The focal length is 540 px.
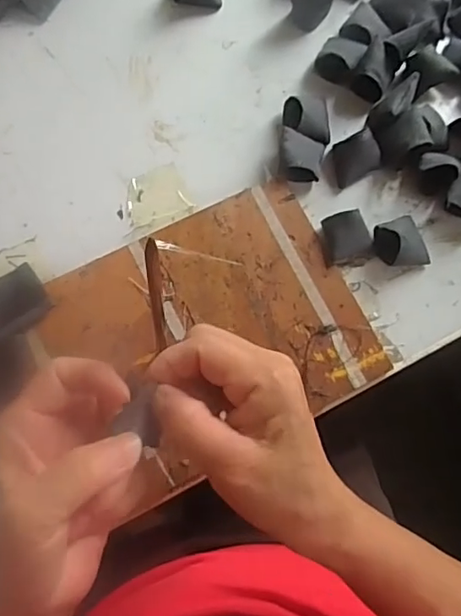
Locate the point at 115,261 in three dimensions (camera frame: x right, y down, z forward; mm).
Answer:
(-92, -36, 409)

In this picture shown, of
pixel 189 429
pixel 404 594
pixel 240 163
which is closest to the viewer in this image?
pixel 189 429

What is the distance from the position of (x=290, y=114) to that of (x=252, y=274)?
146 millimetres

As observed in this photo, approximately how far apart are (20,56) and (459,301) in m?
0.421

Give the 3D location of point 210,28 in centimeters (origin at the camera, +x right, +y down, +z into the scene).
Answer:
(-2.1, -24.8, 48.1)

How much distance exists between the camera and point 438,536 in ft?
4.065

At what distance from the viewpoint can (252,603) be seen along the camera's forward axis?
1.122 ft

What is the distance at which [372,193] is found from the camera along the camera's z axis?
0.464m

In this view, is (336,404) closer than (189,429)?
No

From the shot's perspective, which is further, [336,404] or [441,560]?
[336,404]

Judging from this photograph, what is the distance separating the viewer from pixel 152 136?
1.472ft

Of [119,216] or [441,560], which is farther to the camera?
[119,216]

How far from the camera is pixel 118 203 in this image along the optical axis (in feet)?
1.411

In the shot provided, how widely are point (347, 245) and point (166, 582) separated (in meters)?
0.283

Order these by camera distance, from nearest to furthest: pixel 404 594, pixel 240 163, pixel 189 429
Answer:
1. pixel 189 429
2. pixel 404 594
3. pixel 240 163

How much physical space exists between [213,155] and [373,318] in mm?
187

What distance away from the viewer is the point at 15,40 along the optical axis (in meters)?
0.451

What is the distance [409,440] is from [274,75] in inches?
40.33

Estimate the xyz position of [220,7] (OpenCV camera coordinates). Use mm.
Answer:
(-12, -268, 485)

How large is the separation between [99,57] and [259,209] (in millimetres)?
197

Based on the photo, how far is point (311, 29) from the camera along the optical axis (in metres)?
0.495

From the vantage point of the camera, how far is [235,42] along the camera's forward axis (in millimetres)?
481

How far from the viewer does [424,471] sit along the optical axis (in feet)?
4.142
